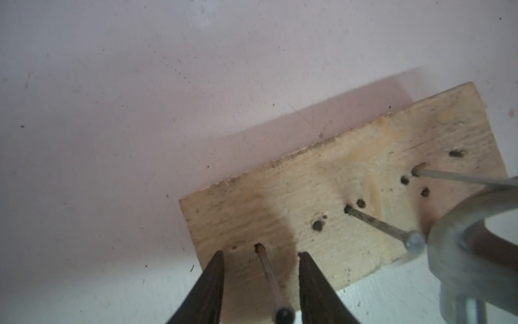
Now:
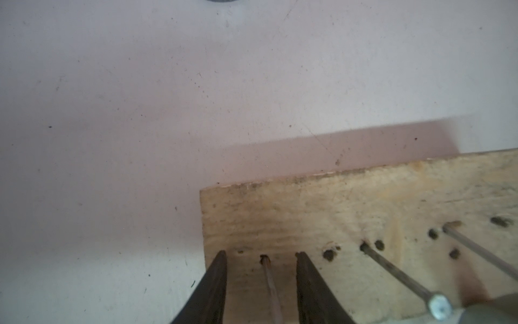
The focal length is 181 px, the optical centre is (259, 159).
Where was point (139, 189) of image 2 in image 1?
[128, 183]
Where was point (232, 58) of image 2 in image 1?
[211, 46]
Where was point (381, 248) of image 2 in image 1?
[363, 205]
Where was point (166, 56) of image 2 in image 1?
[144, 48]
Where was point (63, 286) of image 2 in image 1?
[55, 290]
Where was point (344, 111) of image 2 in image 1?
[322, 89]
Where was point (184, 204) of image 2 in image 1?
[176, 192]
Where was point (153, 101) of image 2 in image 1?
[134, 94]
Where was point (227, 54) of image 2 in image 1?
[205, 43]
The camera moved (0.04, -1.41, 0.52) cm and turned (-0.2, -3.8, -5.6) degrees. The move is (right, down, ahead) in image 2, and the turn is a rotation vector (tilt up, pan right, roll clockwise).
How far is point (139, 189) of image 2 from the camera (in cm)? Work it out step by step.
In image 1: (128, 183)
Lens distortion: small
Without the rotation = (128, 183) rotated by (0.2, 3.8, 5.6) degrees = (144, 170)
Parallax in y = 170 - 189 = -19 px
Pixels from centre = 170 - 159 = 11 px
Depth = (focal length * move down - pixels from centre * move ahead) / parallax = (181 * (-1.41) - 11 * 0.52) / (-19) = (-255.21 - 5.72) / (-19) = -260.93 / (-19) = 13.7 cm
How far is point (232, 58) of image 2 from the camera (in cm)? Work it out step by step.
In image 1: (211, 46)
Lens distortion: small, but non-square pixels can throw off triangulation
Depth ≈ 14.0 cm
